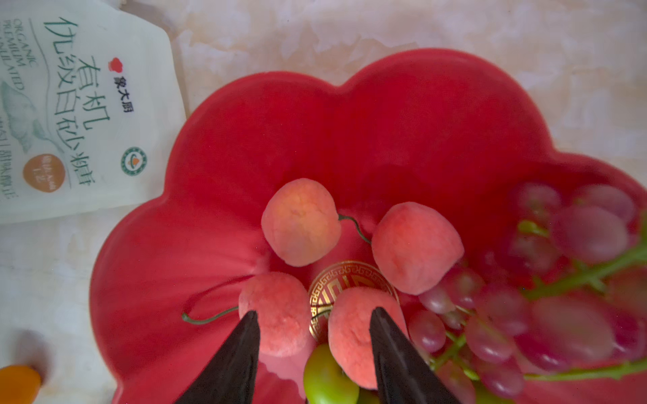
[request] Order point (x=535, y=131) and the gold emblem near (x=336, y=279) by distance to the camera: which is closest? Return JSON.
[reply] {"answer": "point (x=535, y=131)"}
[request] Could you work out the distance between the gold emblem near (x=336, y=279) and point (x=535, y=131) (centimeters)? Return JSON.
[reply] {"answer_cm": 11.6}
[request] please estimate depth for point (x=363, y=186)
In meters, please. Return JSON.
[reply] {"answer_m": 0.134}
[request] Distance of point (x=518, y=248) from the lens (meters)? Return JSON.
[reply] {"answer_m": 0.092}
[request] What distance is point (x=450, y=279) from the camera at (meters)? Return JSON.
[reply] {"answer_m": 0.111}
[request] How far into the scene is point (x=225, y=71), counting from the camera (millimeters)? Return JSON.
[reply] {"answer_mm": 147}
